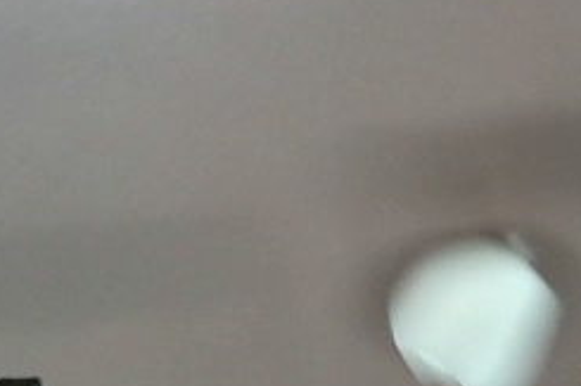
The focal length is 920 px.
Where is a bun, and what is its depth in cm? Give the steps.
Pixel: (475, 323)
Edges: (398, 274), (552, 348)
Size in the image = sqrt((552 - 398)**2 + (348 - 274)**2) = 171 px
Physical size ~ 6.2 cm
Depth = focal length * physical size / size in the image = 920 * 6.2 / 171 = 33.4 cm
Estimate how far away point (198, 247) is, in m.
0.334
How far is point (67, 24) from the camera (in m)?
0.323
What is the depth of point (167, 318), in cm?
34.0
